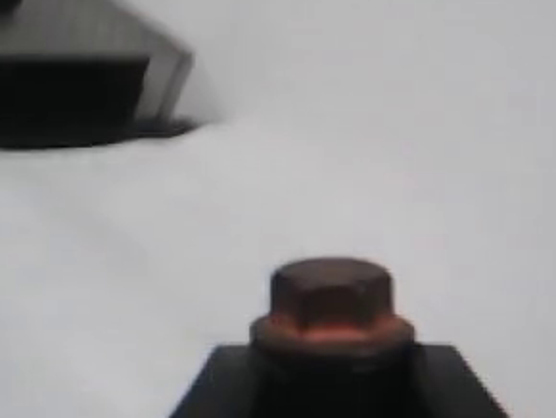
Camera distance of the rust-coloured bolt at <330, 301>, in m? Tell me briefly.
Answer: The rust-coloured bolt at <330, 301> is at a depth of 0.107 metres.
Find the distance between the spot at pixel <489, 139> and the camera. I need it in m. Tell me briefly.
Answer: From where the picture was taken, the spot at pixel <489, 139> is about 0.754 metres away.
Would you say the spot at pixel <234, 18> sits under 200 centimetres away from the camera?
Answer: Yes.
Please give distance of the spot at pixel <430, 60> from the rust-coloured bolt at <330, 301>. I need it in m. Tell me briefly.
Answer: Going straight from the spot at pixel <430, 60> to the rust-coloured bolt at <330, 301> covers 0.689 metres.
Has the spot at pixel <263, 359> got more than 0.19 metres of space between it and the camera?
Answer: No.
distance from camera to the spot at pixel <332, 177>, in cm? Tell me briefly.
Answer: The depth of the spot at pixel <332, 177> is 85.0 centimetres.
